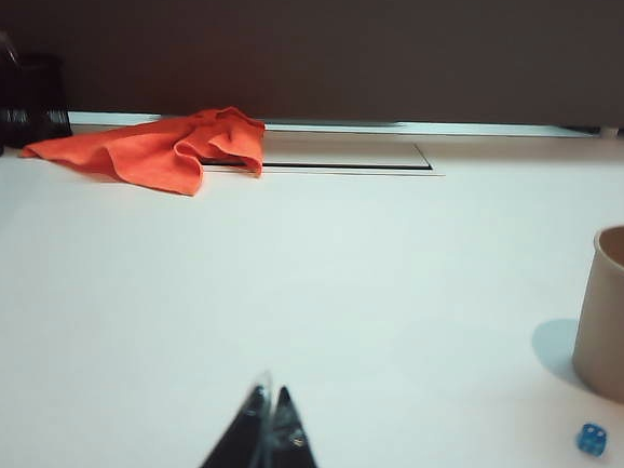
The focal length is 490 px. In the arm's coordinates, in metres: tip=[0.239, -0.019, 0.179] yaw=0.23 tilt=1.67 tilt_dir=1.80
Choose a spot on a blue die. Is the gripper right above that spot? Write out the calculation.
Blue die: pixel (592, 438)
Where the gripper would land: below the picture
Offset right in the picture ≈ 0.157 m
Offset up in the picture ≈ 0.123 m
Picture right, in the arm's axes = (cos(yaw), sin(yaw)) = (cos(0.23), sin(0.23)) = (0.974, 0.228)
Picture up, in the arm's axes = (-sin(yaw), cos(yaw)) = (-0.228, 0.974)
Move = offset right · picture right + offset up · picture up = 0.157 · (0.974, 0.228) + 0.123 · (-0.228, 0.974) = (0.125, 0.156) m
Goal = tip + move = (0.239, -0.019) + (0.125, 0.156) = (0.364, 0.137) m
Distance to move = √(0.125² + 0.156²) = 0.200 m
Lined up (within 0.02 m)? 0.200 ≥ 0.02, so no
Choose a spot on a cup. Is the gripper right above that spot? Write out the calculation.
Cup: pixel (613, 348)
Where the gripper would land: below the picture
Offset right in the picture ≈ 0.183 m
Offset up in the picture ≈ 0.162 m
Picture right, in the arm's axes = (cos(yaw), sin(yaw)) = (cos(0.23), sin(0.23)) = (0.974, 0.228)
Picture up, in the arm's axes = (-sin(yaw), cos(yaw)) = (-0.228, 0.974)
Move = offset right · picture right + offset up · picture up = 0.183 · (0.974, 0.228) + 0.162 · (-0.228, 0.974) = (0.141, 0.200) m
Goal = tip + move = (0.239, -0.019) + (0.141, 0.200) = (0.380, 0.181) m
Distance to move = √(0.141² + 0.200²) = 0.245 m
Lined up (within 0.02 m)? 0.245 ≥ 0.02, so no
